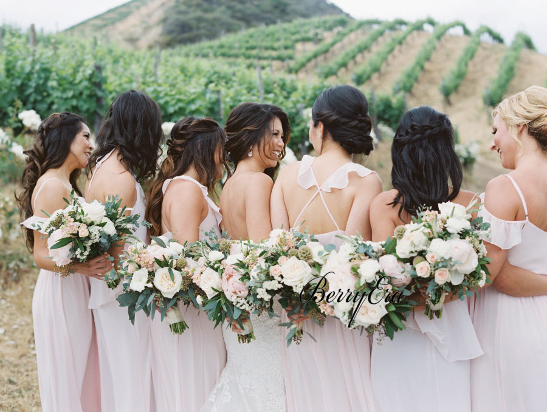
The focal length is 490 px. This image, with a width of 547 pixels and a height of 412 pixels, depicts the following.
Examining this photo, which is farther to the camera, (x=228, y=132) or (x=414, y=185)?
(x=228, y=132)

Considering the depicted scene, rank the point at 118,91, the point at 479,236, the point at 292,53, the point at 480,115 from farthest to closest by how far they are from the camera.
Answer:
the point at 292,53
the point at 480,115
the point at 118,91
the point at 479,236

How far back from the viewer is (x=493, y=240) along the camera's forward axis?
251 cm

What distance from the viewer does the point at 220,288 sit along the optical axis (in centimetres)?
271

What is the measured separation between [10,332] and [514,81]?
3478cm

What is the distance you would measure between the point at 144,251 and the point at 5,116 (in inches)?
347

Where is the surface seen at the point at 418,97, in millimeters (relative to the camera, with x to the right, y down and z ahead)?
(9676, -7242, 32406)

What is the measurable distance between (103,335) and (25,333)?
3.46m

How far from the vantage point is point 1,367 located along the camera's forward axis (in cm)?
546

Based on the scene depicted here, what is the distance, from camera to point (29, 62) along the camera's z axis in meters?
9.72

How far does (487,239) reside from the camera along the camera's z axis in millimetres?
2514

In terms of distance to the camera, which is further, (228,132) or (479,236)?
(228,132)

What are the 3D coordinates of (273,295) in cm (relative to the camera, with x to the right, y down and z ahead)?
(0, 48, 260)

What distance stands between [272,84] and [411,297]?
37.6 feet

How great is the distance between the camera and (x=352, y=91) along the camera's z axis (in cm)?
283

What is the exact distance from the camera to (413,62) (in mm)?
34188

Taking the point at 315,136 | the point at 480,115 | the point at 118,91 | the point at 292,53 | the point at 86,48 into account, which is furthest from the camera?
the point at 292,53

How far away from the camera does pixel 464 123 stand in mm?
28656

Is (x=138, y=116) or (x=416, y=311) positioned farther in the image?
(x=138, y=116)

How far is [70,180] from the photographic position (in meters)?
3.91

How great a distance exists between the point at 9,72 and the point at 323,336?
9568 mm

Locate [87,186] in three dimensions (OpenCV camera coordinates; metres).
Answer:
(-1.36, -0.14, 3.54)

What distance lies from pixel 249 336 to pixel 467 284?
4.13ft
